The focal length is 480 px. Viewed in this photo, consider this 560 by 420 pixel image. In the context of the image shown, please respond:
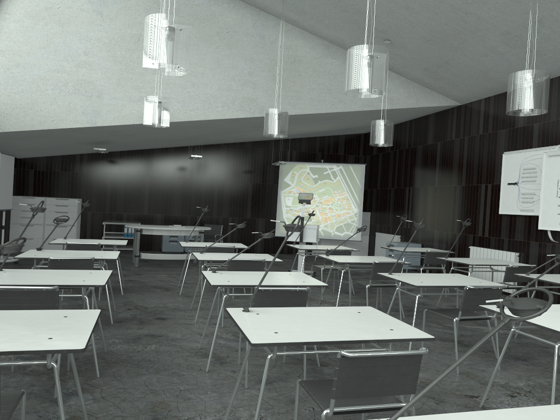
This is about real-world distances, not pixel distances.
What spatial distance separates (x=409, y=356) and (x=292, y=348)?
238 centimetres

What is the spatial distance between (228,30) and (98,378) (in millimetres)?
6044

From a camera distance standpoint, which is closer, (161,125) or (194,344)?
(194,344)

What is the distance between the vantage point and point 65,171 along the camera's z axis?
35.6 ft

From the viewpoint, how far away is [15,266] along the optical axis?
8.11 m

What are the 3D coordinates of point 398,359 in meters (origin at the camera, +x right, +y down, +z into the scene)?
(0.49, 0.61, 1.99)

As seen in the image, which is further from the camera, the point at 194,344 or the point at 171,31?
the point at 194,344

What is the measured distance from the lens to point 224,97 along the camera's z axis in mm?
7766

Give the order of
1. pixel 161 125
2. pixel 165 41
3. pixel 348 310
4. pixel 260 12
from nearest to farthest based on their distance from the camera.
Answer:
pixel 348 310, pixel 165 41, pixel 161 125, pixel 260 12

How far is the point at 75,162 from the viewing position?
10.9 meters

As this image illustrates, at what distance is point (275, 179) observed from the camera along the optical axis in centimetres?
1216

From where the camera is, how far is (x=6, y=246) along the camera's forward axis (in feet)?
7.11

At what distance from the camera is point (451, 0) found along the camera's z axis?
6014mm

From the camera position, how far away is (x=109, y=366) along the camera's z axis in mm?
3595

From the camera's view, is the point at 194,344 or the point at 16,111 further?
the point at 16,111

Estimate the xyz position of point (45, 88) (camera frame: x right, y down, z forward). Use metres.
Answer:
(-3.42, -1.77, 7.06)

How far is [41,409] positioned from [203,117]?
5506 millimetres

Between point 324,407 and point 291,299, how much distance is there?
1.31m

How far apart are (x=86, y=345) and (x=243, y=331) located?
69 centimetres

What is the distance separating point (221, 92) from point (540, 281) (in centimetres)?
557

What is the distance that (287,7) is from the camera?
7.59m

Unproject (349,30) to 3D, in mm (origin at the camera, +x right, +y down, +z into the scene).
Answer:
(1096, -2824, 7623)

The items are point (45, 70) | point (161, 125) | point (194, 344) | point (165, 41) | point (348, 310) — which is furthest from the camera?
point (45, 70)
